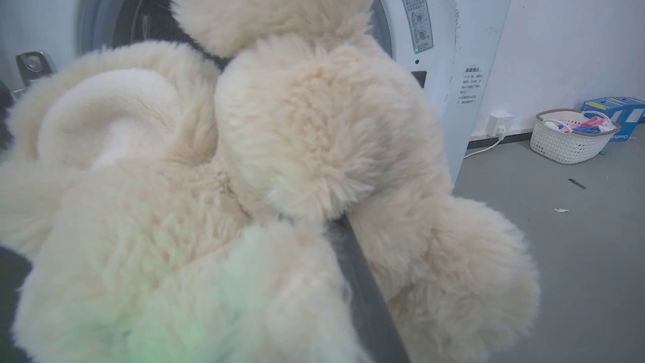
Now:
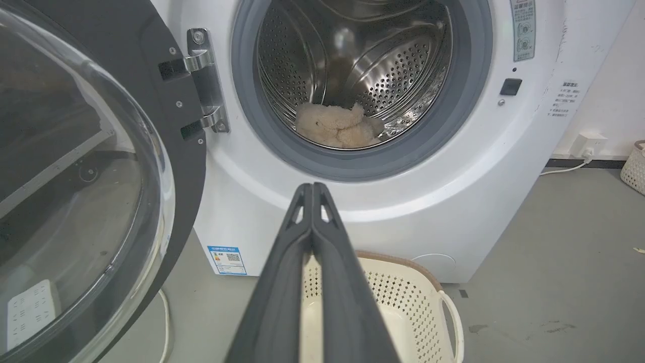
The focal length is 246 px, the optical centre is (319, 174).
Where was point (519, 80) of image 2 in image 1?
[423, 72]
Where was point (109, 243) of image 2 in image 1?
out of view
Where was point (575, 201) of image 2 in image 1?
[498, 176]
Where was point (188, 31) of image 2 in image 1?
[18, 57]
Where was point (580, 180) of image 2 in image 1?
[498, 156]
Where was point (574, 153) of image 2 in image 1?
[489, 133]
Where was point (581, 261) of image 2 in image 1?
[514, 231]
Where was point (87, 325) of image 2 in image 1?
out of view
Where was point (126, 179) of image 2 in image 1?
out of view
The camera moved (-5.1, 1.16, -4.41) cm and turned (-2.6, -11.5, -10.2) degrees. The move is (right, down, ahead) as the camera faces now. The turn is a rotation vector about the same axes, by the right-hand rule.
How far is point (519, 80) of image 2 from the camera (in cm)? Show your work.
In image 1: (423, 72)
Lens distortion: too large to triangulate
Depth by eye ≈ 31.5 cm
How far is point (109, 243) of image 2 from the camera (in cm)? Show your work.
In image 1: out of view, so can't triangulate
Depth by eye ≈ 27.0 cm
